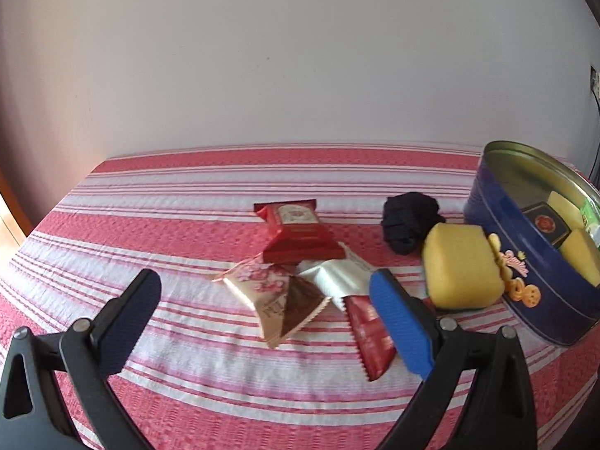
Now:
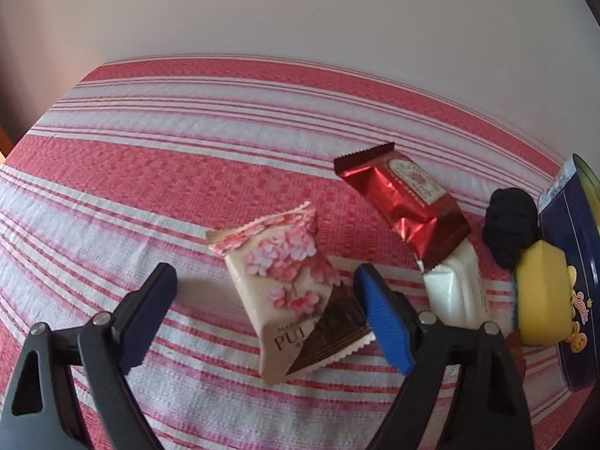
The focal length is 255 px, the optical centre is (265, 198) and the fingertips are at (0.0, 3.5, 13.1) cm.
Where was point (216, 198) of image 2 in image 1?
[186, 241]
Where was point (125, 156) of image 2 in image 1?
[131, 223]
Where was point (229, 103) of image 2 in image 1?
[198, 185]
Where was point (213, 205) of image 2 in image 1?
[184, 245]
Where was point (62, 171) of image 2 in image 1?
[87, 234]
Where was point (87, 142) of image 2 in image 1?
[103, 216]
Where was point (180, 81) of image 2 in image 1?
[166, 171]
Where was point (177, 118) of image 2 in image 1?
[163, 198]
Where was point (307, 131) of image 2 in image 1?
[246, 196]
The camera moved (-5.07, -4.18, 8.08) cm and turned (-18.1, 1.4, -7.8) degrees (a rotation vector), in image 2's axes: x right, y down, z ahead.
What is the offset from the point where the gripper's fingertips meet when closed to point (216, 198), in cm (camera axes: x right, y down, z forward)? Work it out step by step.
In image 1: (186, 241)
Lens distortion: small
Corrected for the turn = (186, 241) rotated by (18.1, -1.4, 7.8) degrees = (179, 148)
Parallax in y = 148 - 198 = -50 px
Pixels from centre = 148 - 198 = -50 px
Depth = (focal length · move down - pixels from centre · move ahead) / parallax = (255 · (-4.18) - (-50) · 8.08) / (-50) = (-1065.9 - (-404)) / (-50) = -661.9 / (-50) = 13.2 cm
Right of the camera = (x - centre x) · depth / focal length = (216 - 265) · 13.2 / 255 = -2.5 cm
Down from the camera = (y - centre y) · depth / focal length = (198 - 198) · 13.2 / 255 = 0.0 cm
From the fingertips = (right, down, depth) - fingertips = (-2.5, 0.0, 13.2) - (0.0, 3.5, 13.1) = (-2.5, -3.5, 0.1) cm
Is that point where the fingertips would close? no
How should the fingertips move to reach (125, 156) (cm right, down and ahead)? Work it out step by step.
In image 1: (131, 223)
Lens distortion: too large to triangulate
Depth by eye ≈ 16.6 cm
Right of the camera ≈ -10.3 cm
Down from the camera ≈ -3.0 cm
From the fingertips = (right, down, depth) - fingertips = (-10.3, -3.0, 16.6) - (0.0, 3.5, 13.1) = (-10.3, -6.5, 3.5) cm
Is that point where the fingertips would close? no
